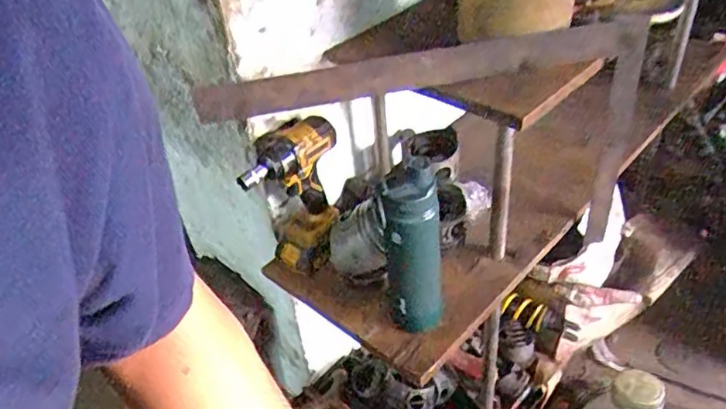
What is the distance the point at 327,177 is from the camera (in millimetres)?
1171

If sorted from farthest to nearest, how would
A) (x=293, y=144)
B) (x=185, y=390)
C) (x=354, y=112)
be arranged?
(x=354, y=112)
(x=293, y=144)
(x=185, y=390)

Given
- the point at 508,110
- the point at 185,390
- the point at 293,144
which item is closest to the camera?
the point at 185,390

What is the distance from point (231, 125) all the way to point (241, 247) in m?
0.292

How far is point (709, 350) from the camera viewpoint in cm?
149.6

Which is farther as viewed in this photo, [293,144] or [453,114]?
[453,114]

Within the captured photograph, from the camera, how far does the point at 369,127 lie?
40.63 inches

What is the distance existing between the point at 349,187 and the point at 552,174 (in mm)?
386

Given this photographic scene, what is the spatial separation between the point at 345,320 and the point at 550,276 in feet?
1.635

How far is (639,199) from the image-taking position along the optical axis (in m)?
2.246

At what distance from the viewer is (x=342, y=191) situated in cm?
116.5

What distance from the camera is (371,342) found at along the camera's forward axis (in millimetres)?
887

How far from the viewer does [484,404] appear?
1193 millimetres

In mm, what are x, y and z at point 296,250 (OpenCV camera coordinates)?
(-110, 76, 966)

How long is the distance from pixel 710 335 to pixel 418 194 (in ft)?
3.916

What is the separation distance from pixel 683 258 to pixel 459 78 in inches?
36.15

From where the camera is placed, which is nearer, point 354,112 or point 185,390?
point 185,390

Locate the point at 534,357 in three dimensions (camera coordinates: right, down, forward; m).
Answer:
(0.383, 0.341, 1.308)

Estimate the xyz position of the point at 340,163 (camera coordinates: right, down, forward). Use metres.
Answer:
(-0.043, -0.079, 1.133)

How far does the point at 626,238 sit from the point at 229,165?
3.217 feet

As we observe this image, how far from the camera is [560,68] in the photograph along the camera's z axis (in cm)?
78.9

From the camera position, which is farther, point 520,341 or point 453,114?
point 520,341

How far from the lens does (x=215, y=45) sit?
80.3cm
